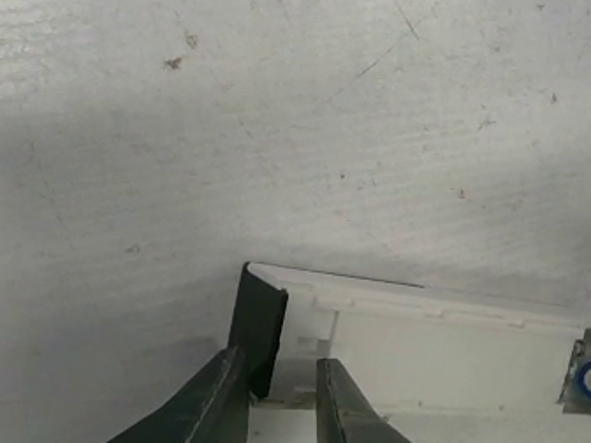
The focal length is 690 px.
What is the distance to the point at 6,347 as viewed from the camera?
0.143 meters

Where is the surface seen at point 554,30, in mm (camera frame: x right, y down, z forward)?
(71, -52, 193)

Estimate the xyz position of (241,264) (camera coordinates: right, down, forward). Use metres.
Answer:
(-0.013, 0.010, 0.163)

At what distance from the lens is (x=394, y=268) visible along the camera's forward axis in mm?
182

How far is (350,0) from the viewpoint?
166mm

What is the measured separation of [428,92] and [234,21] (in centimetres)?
5.3

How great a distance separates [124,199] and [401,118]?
7.2 cm

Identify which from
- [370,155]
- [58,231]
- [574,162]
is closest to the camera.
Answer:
[58,231]

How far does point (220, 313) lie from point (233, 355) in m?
0.023

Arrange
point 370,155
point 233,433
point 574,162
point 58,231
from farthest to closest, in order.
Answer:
point 574,162 > point 370,155 > point 58,231 > point 233,433

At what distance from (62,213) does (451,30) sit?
0.344 feet

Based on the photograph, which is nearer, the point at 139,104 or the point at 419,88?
the point at 139,104

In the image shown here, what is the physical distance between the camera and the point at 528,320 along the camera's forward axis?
0.600 ft

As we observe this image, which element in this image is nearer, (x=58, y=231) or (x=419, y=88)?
(x=58, y=231)

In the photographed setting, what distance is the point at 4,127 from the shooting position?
13.8 centimetres

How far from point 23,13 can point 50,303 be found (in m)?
0.058

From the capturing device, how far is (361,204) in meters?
0.175

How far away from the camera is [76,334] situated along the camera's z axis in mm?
149

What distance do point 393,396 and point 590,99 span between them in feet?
0.344

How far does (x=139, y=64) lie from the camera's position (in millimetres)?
148

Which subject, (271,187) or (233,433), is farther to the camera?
(271,187)

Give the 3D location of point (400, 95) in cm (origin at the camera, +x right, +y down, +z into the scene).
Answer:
(2.6, -3.1, 17.5)

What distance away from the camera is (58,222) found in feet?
0.474
